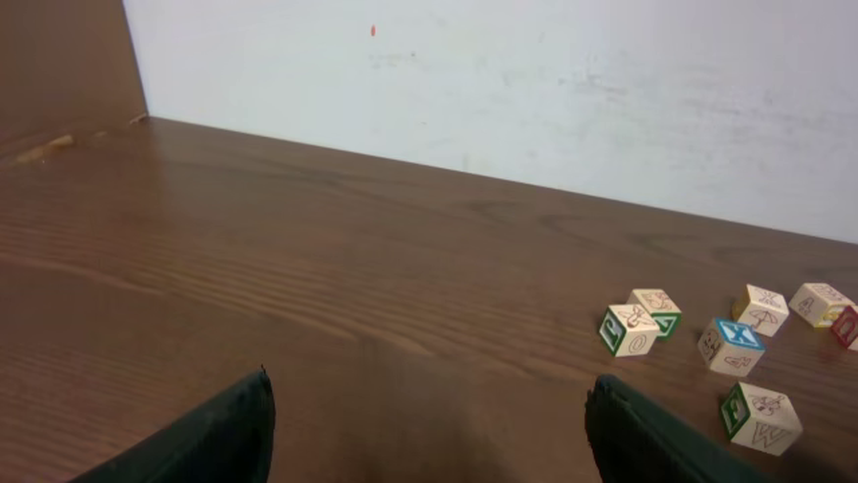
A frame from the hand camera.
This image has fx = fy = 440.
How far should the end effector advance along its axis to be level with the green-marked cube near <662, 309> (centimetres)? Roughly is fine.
roughly 22 centimetres
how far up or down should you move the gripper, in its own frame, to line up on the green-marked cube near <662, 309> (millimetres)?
132 millimetres down
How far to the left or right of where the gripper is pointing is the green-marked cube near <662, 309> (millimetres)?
189 millimetres right
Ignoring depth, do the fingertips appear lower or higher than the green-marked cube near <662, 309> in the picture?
lower
